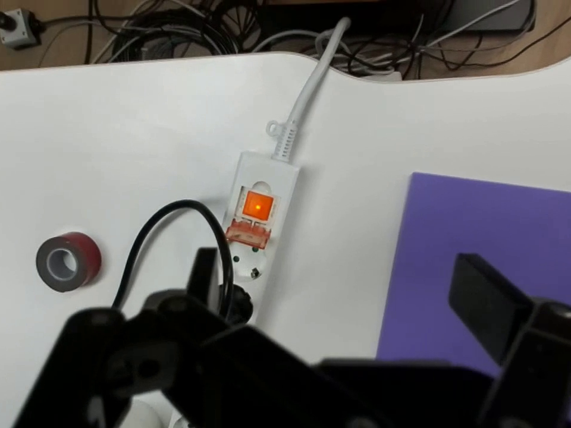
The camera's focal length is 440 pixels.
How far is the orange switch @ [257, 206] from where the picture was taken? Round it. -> ~14 inches
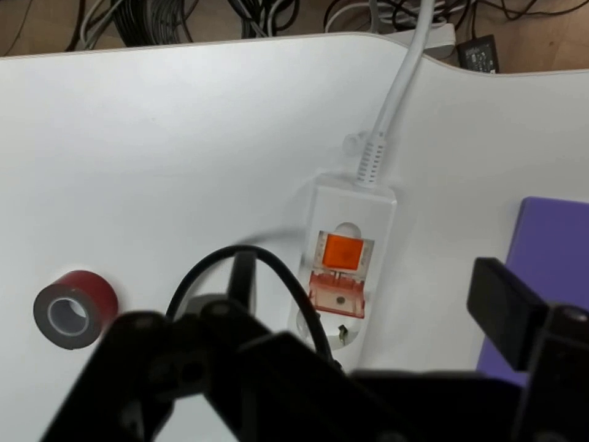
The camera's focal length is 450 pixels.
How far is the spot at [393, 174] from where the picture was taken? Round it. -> ~11 inches
